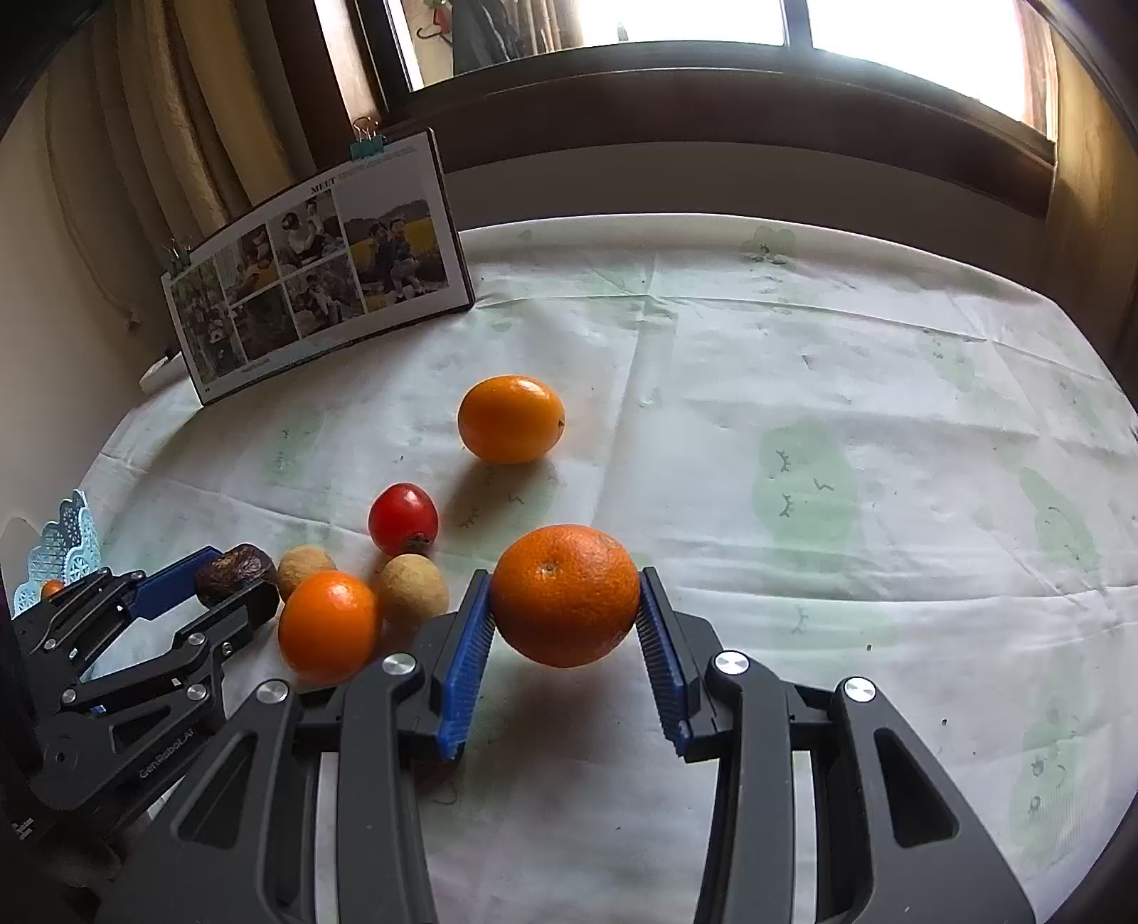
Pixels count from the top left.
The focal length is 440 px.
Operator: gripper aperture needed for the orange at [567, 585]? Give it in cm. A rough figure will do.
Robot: ~4 centimeters.
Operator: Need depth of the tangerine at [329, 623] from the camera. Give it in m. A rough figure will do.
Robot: ~0.12 meters.
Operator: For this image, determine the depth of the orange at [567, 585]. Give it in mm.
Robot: ~100 millimeters.
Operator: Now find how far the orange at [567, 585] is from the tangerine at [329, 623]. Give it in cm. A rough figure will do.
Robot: ~8 centimeters.
